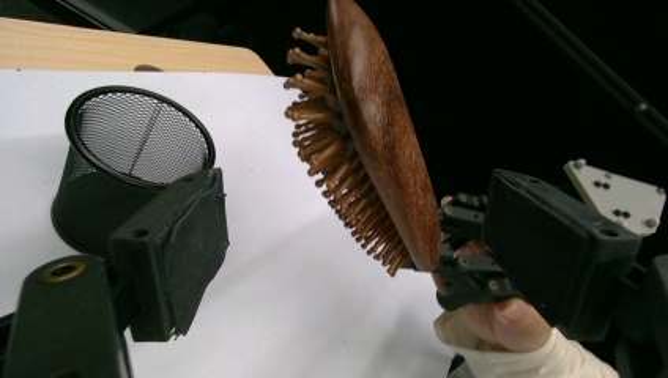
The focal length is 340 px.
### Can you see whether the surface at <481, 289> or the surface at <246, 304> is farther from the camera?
the surface at <246, 304>

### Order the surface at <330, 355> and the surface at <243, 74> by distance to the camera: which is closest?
the surface at <330, 355>

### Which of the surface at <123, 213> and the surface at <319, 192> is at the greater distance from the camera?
the surface at <319, 192>

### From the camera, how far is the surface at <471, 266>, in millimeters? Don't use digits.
two hundred eleven millimetres

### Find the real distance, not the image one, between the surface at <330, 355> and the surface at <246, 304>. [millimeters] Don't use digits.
ninety-five millimetres

